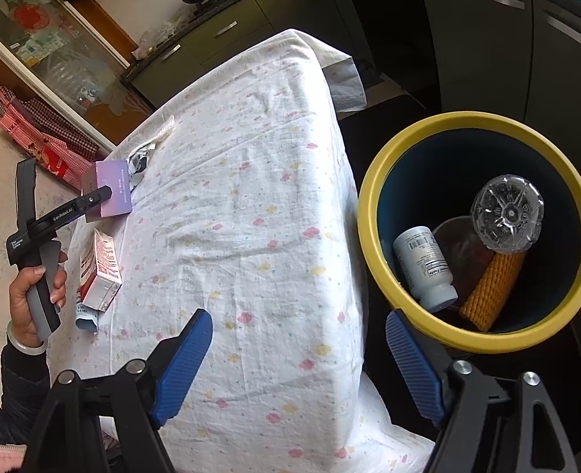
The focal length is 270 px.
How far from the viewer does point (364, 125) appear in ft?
3.753

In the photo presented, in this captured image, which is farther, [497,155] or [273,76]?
[273,76]

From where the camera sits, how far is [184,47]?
113.4cm

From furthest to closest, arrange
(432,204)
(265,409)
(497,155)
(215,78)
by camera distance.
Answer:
(215,78), (432,204), (497,155), (265,409)

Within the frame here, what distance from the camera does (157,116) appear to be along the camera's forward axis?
430 millimetres

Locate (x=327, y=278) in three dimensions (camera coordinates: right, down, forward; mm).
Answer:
(23, 26, 163)

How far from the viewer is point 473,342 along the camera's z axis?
5.29 inches

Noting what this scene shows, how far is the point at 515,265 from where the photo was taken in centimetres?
20.8

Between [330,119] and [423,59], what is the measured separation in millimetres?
830

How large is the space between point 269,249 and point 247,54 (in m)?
0.356

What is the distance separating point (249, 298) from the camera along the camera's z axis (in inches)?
7.13

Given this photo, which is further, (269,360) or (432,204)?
(432,204)

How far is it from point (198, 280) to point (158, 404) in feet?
0.511

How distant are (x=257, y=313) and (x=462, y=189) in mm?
278

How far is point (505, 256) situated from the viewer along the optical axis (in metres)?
0.212

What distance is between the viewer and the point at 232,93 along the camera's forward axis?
0.352 metres

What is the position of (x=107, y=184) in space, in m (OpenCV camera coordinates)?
(-0.253, -0.073, 0.299)

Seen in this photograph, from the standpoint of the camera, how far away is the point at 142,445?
4.1 cm

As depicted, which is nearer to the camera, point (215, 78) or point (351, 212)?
point (351, 212)

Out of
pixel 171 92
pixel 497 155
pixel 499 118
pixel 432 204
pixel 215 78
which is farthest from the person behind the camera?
pixel 171 92

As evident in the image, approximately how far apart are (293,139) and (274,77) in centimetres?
15.2

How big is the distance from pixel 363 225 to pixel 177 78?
1596mm

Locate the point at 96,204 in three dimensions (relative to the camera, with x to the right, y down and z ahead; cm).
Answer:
(-25.0, -4.3, 27.4)
